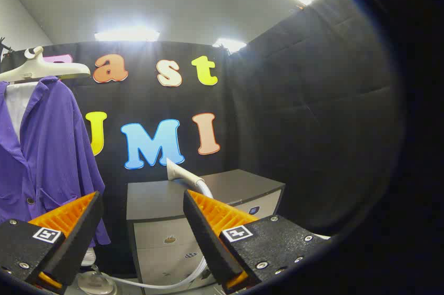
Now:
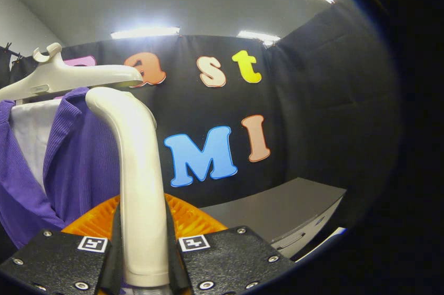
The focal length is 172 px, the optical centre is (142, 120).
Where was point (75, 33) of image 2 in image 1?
[61, 32]
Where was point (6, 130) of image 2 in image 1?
[1, 99]
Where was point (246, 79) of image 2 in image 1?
[202, 81]
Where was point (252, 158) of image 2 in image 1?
[201, 151]
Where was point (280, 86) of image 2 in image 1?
[235, 89]
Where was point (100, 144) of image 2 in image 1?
[56, 108]
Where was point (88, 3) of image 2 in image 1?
[78, 5]
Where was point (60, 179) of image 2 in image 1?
[30, 129]
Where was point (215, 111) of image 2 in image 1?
[170, 106]
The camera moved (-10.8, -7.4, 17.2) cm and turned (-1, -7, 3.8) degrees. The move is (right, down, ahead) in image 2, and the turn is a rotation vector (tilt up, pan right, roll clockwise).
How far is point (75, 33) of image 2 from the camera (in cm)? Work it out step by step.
Match in image 1: (61, 32)
Lens distortion: too large to triangulate
Estimated depth ≈ 262.6 cm
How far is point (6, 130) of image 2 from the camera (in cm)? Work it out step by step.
Match in image 1: (1, 99)
Lens distortion: too large to triangulate
Estimated depth ≈ 25.4 cm
